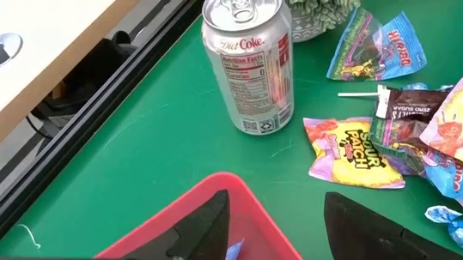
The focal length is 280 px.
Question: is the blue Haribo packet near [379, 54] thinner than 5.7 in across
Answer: Yes

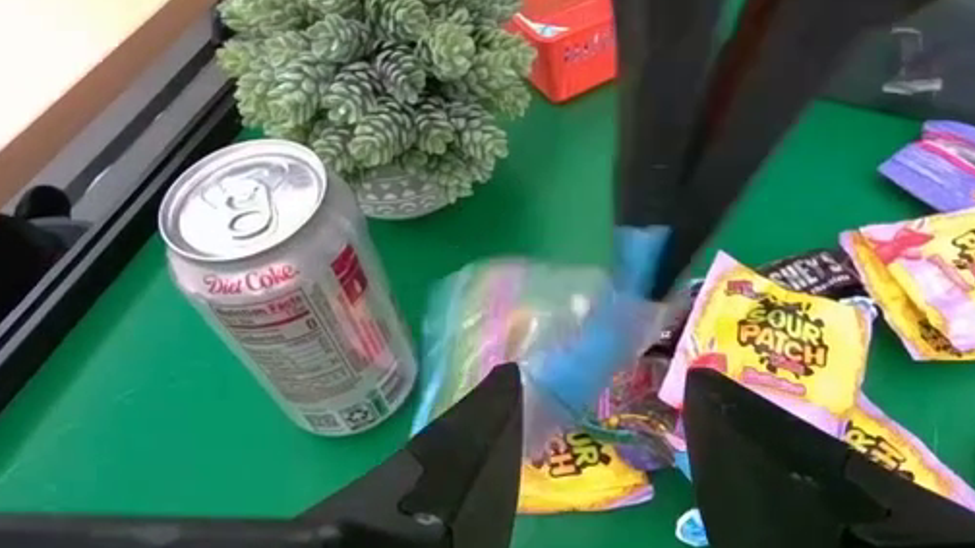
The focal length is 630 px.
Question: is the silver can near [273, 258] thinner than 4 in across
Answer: Yes

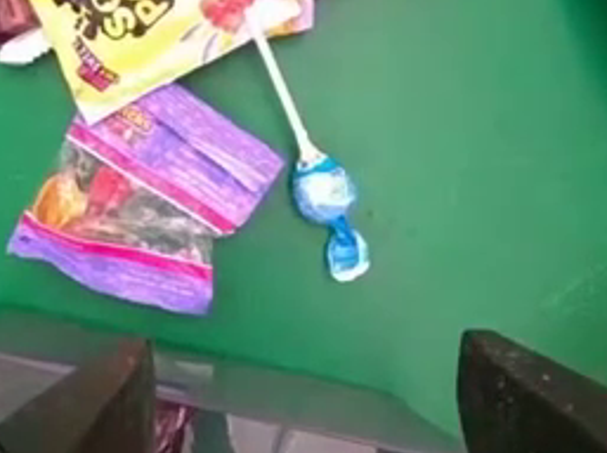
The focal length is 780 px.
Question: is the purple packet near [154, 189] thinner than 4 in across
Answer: Yes

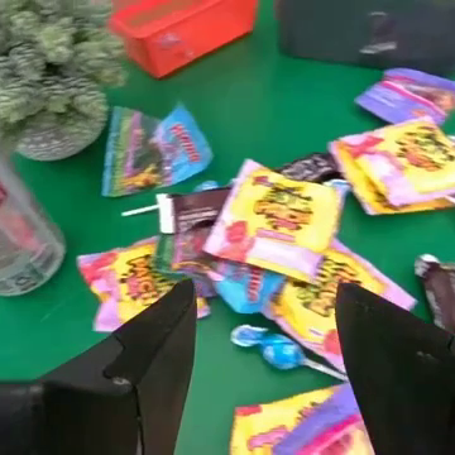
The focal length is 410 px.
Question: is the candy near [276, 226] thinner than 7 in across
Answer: Yes

